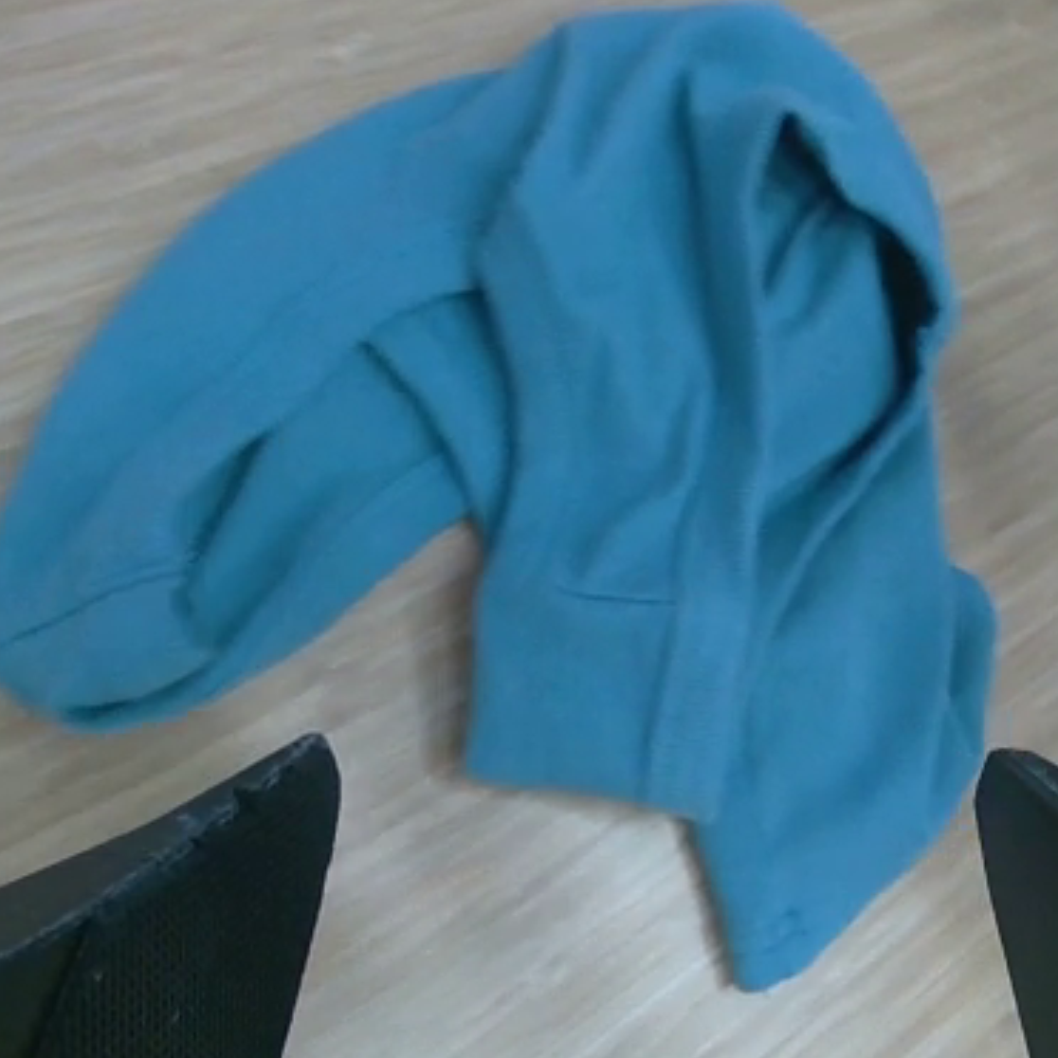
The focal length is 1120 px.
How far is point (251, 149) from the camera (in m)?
0.30
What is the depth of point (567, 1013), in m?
0.29
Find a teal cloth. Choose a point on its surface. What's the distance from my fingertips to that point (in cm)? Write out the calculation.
Where the fingertips would meet: pixel (665, 763), depth ≈ 14.9 cm
Teal cloth: pixel (604, 300), depth ≈ 28.1 cm
Ahead = object depth - fingertip depth = 28.1 - 14.9 = 13.2 cm
Right of the fingertips ≈ -1.8 cm
Down from the fingertips ≈ -10.0 cm
Straight-line distance = √(ahead² + right² + down²) = √(13.2² + (-1.8)² + (-10.0)²) = 16.7 cm
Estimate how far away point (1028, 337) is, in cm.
39.6
